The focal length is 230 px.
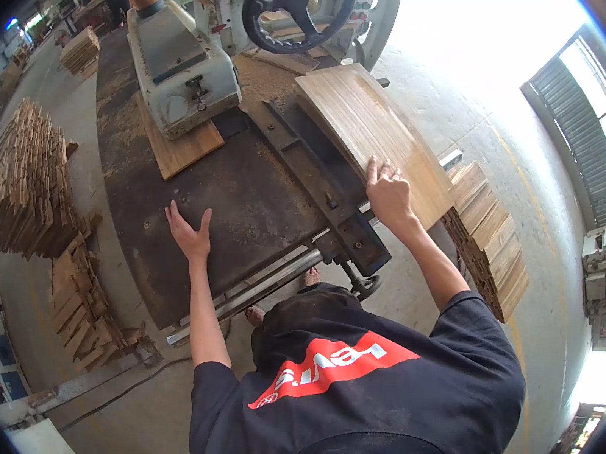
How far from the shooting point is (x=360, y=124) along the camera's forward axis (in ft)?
1.75

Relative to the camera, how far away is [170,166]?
589 mm

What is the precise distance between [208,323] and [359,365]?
1.053 ft

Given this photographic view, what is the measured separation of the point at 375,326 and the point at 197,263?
0.41 metres

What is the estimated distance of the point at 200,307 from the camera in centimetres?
44.1

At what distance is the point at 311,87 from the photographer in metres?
0.54

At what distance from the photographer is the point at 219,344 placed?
0.40 meters

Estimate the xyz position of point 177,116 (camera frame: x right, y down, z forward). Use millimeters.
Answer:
(-344, -307, 520)

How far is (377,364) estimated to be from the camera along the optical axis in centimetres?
22.9

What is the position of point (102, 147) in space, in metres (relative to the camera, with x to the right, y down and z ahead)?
(-0.767, -0.312, 0.602)

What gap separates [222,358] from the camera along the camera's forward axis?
37.2 centimetres

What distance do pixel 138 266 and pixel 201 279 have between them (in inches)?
9.54

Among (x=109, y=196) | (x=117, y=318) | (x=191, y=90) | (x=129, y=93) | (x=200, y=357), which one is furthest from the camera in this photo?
(x=117, y=318)

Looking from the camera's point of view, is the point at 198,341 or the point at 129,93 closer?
the point at 198,341

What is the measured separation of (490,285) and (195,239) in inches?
71.19

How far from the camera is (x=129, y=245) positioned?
0.55 metres

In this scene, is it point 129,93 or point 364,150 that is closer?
point 364,150

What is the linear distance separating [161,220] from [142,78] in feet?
1.38

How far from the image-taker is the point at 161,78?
40.2cm

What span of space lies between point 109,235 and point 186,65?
1.60 meters

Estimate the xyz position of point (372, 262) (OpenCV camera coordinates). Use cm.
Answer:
(18.0, 9.0, 58.1)

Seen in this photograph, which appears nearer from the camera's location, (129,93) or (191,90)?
(191,90)

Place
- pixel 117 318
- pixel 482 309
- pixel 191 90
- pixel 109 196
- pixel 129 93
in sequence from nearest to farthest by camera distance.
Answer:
1. pixel 482 309
2. pixel 191 90
3. pixel 109 196
4. pixel 129 93
5. pixel 117 318
